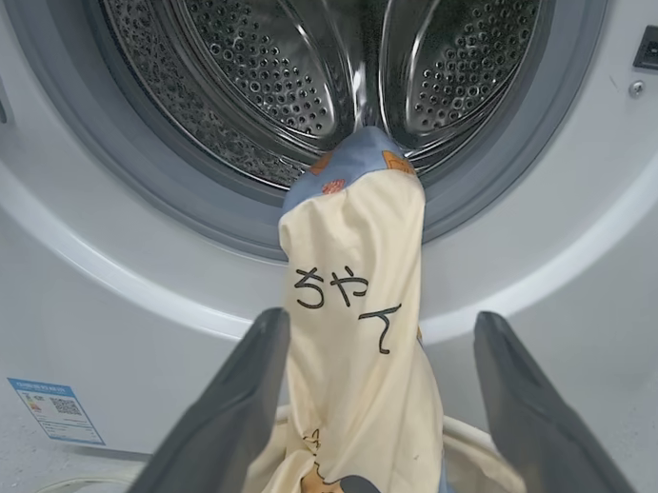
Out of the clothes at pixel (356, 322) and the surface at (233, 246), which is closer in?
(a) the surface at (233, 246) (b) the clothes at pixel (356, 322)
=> b
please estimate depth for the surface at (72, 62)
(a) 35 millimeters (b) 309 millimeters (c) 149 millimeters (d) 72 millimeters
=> b
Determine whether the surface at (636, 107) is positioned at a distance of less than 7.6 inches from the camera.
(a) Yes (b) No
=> b
